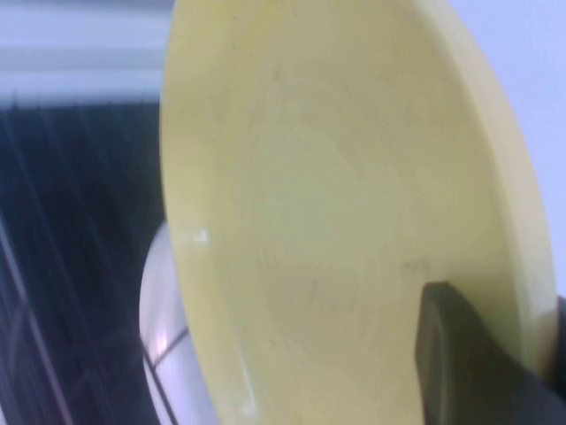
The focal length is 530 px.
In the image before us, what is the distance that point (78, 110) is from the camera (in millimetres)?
481

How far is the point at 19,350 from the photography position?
1.138ft

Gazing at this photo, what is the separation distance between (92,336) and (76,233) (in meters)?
0.083

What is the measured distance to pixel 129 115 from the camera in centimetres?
50.6

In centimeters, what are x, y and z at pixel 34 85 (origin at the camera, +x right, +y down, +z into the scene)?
(-21.3, -11.8, 47.7)

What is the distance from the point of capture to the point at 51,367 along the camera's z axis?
349mm

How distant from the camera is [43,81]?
0.484 metres

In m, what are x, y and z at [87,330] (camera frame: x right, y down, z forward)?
(-0.130, 0.078, 0.372)

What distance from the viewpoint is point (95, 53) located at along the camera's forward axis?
53.1cm

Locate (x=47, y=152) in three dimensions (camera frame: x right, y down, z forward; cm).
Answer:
(-18.7, -5.4, 44.1)

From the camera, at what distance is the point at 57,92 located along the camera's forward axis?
1.586ft

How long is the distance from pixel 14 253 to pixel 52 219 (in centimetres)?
4.0

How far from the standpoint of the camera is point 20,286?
369mm

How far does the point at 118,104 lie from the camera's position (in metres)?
0.507

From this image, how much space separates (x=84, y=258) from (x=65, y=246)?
0.053ft

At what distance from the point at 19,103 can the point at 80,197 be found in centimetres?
10.6

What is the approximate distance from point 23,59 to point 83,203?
163 millimetres
